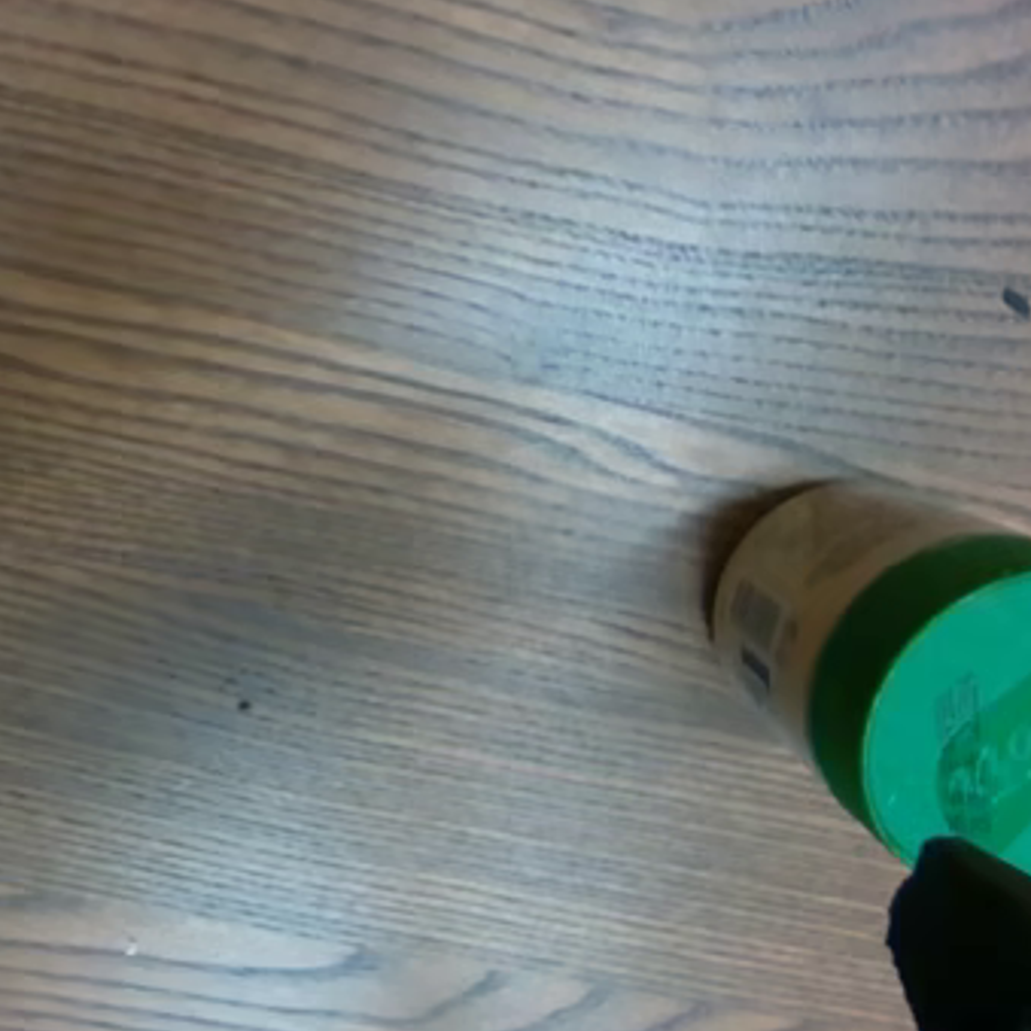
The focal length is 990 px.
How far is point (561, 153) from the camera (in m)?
0.231
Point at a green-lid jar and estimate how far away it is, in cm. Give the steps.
Position in the image: (977, 676)
Opposite edges: (896, 851), (1010, 533)
Size in the image = sqrt((1010 - 896)^2 + (851 - 533)^2) = 338 px
Actual size ≈ 6.3 cm
Depth = focal length * actual size / size in the image = 990 * 6.3 / 338 = 18.5 cm
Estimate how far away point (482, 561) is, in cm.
25.2
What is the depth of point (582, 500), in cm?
25.0
